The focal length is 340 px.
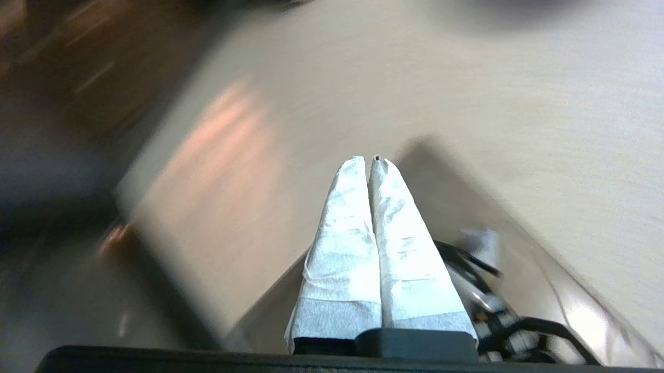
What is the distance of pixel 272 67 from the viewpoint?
16.44 inches

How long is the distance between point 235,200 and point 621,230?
0.433m

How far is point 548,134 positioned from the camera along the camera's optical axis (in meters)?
0.341

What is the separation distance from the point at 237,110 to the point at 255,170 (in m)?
0.082

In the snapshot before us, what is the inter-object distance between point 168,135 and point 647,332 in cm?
59.9

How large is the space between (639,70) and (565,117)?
70 mm

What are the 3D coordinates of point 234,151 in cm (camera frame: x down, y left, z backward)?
(-4.8, 12.9, -44.2)

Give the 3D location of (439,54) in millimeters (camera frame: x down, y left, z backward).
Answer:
(-147, -117, -365)

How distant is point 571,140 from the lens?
0.334 m

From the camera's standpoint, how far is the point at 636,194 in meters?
0.319

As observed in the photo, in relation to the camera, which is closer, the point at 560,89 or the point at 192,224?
the point at 560,89

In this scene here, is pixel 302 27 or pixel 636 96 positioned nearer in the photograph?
pixel 636 96

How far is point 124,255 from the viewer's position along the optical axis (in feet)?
1.676

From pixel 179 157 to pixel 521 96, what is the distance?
1.411 feet

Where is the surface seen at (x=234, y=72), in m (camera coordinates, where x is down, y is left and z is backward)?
(-0.150, 0.127, -0.431)

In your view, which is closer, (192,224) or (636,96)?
(636,96)

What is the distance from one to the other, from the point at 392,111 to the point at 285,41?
0.523 ft

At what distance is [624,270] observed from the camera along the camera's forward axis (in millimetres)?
327

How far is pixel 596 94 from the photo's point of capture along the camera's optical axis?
324 millimetres

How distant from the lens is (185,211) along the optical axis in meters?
0.471

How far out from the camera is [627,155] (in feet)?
1.044
